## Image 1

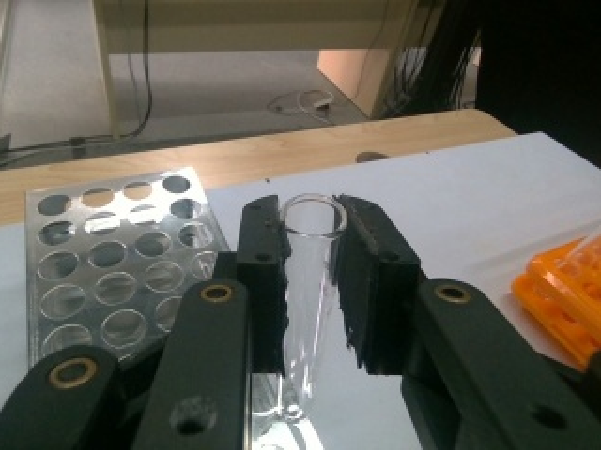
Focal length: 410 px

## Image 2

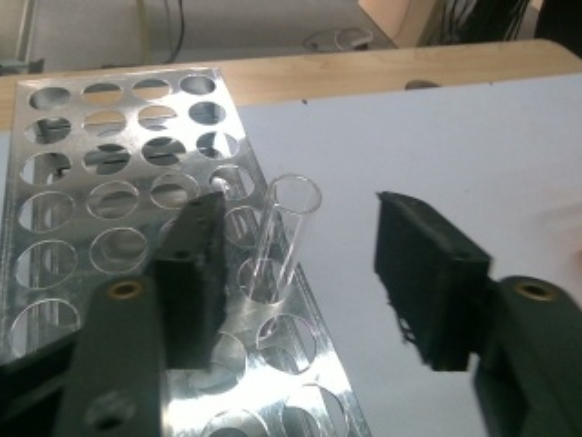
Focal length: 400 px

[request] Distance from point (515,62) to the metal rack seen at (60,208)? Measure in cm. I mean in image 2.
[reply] Straight line: 51.7 cm.
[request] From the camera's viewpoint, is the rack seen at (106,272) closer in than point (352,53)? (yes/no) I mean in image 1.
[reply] Yes.
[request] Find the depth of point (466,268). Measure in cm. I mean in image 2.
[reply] About 7.3 cm.
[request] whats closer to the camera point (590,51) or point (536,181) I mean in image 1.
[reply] Point (536,181) is the nearer one.
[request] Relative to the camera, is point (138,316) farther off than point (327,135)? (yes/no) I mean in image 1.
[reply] No.
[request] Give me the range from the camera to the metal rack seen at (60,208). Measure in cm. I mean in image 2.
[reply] It's roughly 14.3 cm from the lens.
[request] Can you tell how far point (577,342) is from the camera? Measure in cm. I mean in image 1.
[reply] It's 28.9 cm away.
